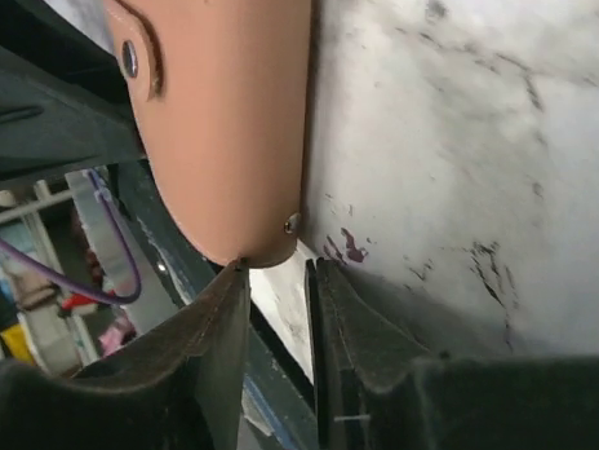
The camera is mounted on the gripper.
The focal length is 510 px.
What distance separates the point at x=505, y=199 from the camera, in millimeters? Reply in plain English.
The point at x=505, y=199 has a depth from the camera of 84 mm.
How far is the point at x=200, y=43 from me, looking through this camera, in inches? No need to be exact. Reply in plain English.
The point at x=200, y=43 is at a depth of 4 in.
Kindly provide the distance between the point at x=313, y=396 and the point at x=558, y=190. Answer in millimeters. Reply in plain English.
From the point at x=313, y=396 to the point at x=558, y=190 it is 174 mm.
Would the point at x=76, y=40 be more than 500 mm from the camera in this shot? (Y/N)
N.
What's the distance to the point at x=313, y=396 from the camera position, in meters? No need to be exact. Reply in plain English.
The point at x=313, y=396 is at a depth of 0.23 m.
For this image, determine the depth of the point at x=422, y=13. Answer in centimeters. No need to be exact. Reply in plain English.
Looking through the camera, the point at x=422, y=13 is about 8 cm away.
